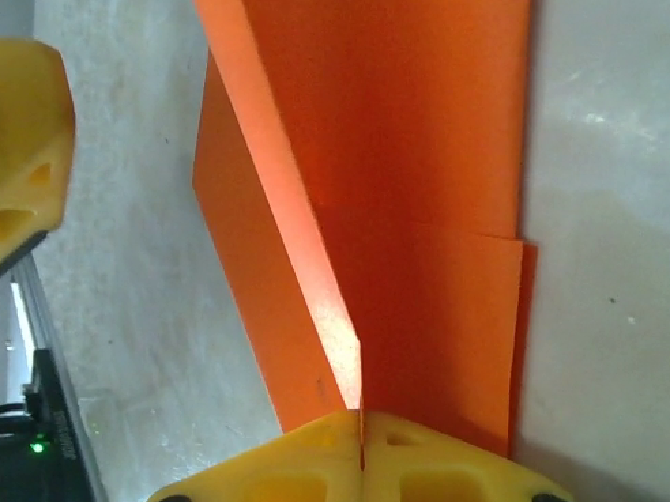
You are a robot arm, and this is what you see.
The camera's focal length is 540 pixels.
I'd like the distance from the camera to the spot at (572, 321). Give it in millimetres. Roughly 71 mm from the viewpoint.
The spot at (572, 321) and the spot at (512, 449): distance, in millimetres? I get 22 mm.
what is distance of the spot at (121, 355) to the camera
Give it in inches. Close to 10.0 in.
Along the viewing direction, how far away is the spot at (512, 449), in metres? About 0.078 m from the camera.
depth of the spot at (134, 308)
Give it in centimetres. It's roughly 23.5 cm from the lens.
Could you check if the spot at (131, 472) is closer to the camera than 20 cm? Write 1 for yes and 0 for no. 0
